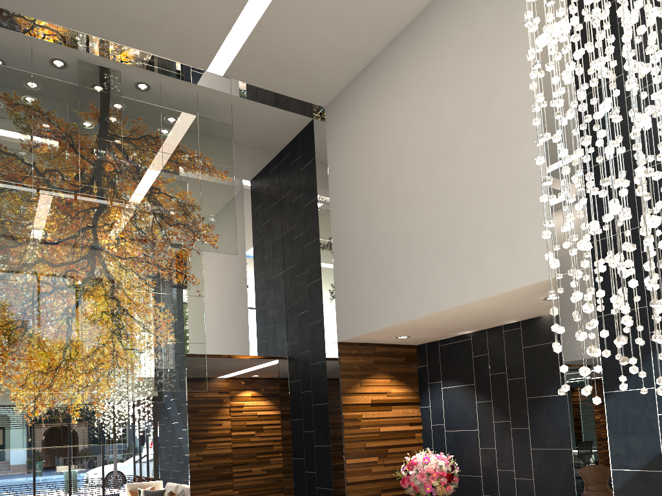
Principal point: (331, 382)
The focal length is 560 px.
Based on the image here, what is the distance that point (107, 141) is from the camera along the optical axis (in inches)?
246

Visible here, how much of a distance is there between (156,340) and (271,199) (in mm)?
3244

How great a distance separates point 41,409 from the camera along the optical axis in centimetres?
563

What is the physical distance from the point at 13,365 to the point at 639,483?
5610 mm

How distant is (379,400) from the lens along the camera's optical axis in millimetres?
7316

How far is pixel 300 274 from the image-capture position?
25.9ft

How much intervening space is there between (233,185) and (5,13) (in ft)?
9.01

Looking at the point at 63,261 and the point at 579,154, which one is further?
the point at 63,261

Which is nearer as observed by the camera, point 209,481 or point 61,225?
point 61,225

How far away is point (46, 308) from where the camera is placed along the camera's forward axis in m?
5.75

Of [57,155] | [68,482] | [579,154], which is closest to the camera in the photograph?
[579,154]

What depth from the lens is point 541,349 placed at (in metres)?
6.03

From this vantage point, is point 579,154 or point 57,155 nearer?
point 579,154

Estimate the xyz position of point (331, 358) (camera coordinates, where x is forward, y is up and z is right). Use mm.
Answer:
(7221, 299, 4)

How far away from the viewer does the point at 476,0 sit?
16.8 feet

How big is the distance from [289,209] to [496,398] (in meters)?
4.08

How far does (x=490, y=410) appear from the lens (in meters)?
6.64

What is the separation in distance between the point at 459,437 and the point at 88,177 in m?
5.29

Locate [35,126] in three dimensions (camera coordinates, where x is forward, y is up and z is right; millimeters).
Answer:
(5868, 2693, -3114)

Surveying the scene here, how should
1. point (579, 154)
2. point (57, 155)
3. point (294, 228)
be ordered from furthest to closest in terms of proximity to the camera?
point (294, 228), point (57, 155), point (579, 154)

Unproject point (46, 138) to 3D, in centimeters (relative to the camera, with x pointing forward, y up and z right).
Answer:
(592, 258, -302)

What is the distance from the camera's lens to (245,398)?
36.0 feet

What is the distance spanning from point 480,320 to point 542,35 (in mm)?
2673
